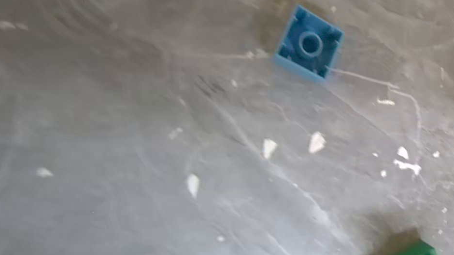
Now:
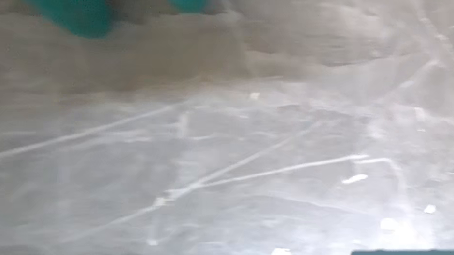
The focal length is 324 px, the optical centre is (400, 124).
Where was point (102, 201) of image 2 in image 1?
[213, 36]
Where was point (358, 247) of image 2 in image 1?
[376, 161]
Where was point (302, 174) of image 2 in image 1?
[350, 80]
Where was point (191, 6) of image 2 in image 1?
out of view
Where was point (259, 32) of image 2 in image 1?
out of view
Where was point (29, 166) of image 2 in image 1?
out of view
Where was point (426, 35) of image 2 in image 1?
out of view
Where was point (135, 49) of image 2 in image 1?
out of view
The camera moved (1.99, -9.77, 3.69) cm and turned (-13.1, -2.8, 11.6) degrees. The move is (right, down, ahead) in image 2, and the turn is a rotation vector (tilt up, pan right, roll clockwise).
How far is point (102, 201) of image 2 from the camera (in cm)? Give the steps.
In image 1: (213, 36)
Lens distortion: small, but non-square pixels can throw off triangulation
Depth by eye ≈ 14.0 cm
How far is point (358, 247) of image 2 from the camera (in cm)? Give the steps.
In image 1: (376, 161)
Lens distortion: small, but non-square pixels can throw off triangulation
Depth by eye ≈ 19.9 cm
